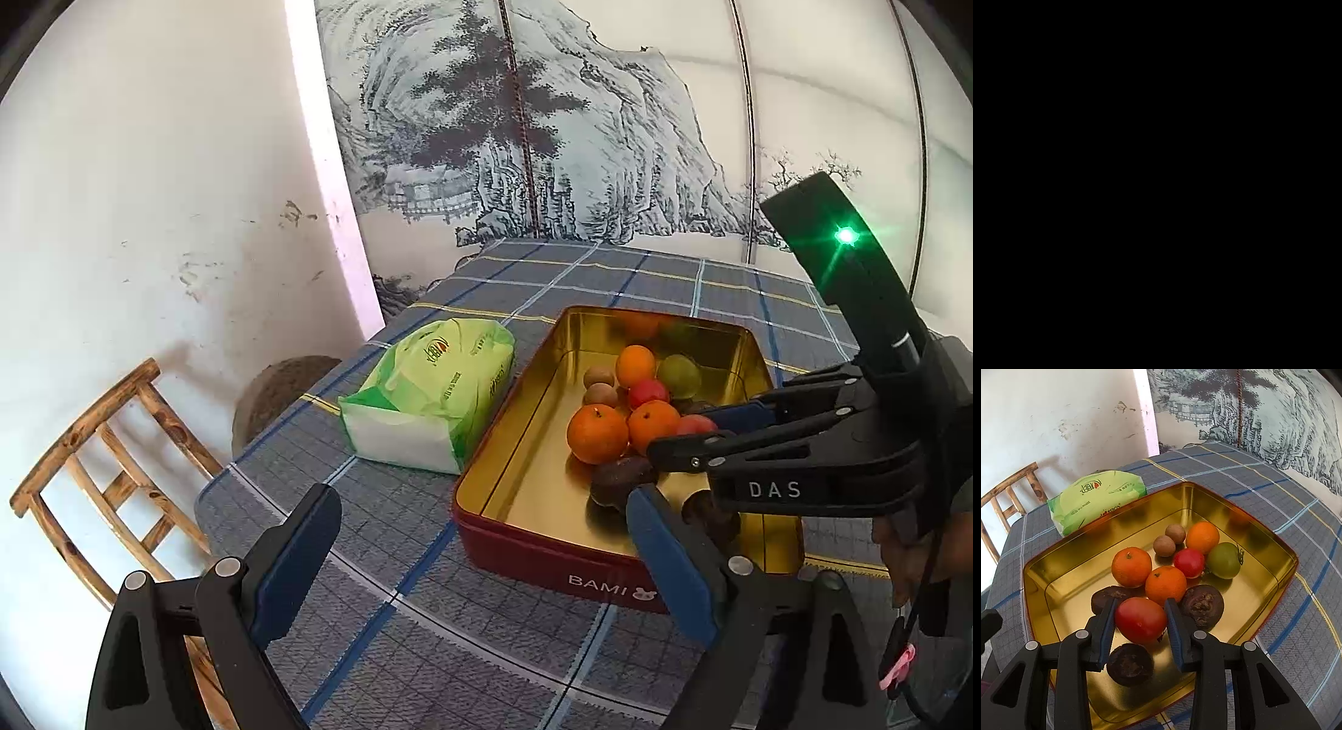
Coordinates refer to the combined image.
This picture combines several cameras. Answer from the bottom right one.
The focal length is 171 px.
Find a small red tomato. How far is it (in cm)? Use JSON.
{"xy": [1188, 562], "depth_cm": 16.0}
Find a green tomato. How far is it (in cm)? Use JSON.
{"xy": [1224, 560], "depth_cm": 15.1}
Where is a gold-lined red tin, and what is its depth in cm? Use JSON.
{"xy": [1278, 550], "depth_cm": 13.6}
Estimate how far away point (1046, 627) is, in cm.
13.7
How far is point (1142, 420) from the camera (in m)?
0.76
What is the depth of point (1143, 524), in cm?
22.1
